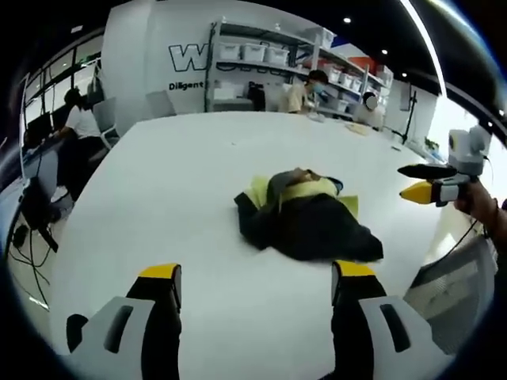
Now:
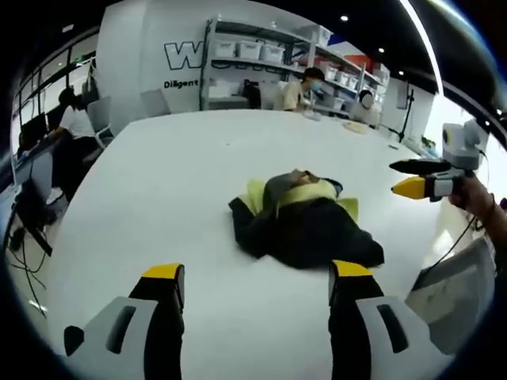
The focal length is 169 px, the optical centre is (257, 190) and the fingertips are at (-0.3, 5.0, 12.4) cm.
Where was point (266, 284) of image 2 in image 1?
[269, 275]
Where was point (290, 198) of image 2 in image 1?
[292, 193]
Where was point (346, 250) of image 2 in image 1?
[346, 245]
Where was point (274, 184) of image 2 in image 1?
[277, 180]
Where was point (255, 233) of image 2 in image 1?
[258, 227]
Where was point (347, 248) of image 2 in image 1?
[347, 242]
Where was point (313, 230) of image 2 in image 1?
[314, 224]
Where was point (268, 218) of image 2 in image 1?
[271, 212]
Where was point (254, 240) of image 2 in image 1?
[258, 233]
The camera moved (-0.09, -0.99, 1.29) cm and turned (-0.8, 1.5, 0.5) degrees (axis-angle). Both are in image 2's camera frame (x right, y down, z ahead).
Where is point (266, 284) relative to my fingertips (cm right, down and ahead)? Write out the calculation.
In image 1: (269, 275)
Lens distortion: too large to triangulate
Depth by eye ≈ 18.6 cm
Right of the camera ≈ 1.1 cm
Down from the camera ≈ 11.7 cm
Offset = (right, down, depth) − fingertips = (1.1, 11.7, 18.6) − (-0.3, 5.0, 12.4) = (1.4, 6.7, 6.2) cm
Would closing now pinch that exact spot? no
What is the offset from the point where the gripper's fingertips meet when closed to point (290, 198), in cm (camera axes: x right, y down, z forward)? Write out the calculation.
In image 1: (292, 193)
Lens distortion: small
Corrected for the turn = (292, 193) rotated by (0.8, -1.5, -0.5) degrees = (287, 190)
Disparity in y = 190 − 198 = -8 px, too small to triangulate
Depth by eye ≈ 26.1 cm
Right of the camera = (x − centre x) × depth ÷ focal length = (290 − 257) × 26.1 ÷ 169 = 5.1 cm
Down from the camera = (y − centre y) × depth ÷ focal length = (198 − 190) × 26.1 ÷ 169 = 1.2 cm
Offset = (right, down, depth) − fingertips = (5.1, 1.2, 26.1) − (-0.3, 5.0, 12.4) = (5.4, -3.8, 13.7) cm
Would closing now pinch that exact spot? no
